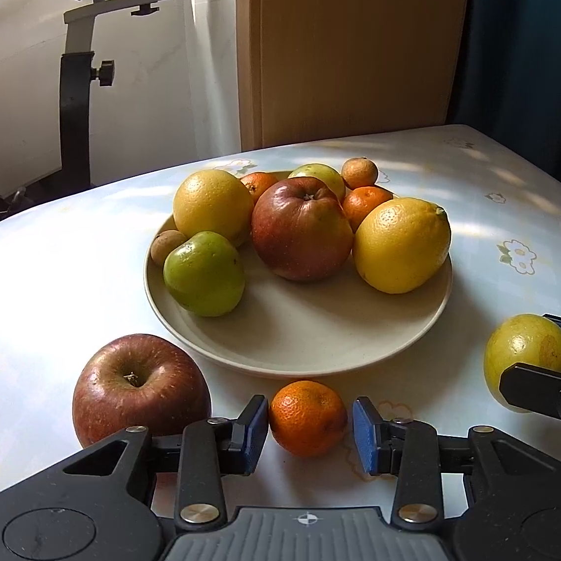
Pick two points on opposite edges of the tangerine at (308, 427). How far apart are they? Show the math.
Physical size ≈ 3.1 cm
Endpoints: (308, 380), (308, 457)
Size in pixels = 457 − 380 = 77 px
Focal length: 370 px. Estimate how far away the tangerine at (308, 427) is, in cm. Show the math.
Distance from the camera = focal length × physical size / size in pixels = 370 × 3.1 / 77 = 14.9 cm
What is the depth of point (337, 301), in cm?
23.3
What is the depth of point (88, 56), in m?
0.453
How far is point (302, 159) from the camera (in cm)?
37.6
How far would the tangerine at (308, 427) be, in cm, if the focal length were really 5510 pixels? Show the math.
Distance from the camera = focal length × physical size / size in pixels = 5510 × 3.1 / 77 = 221.8 cm
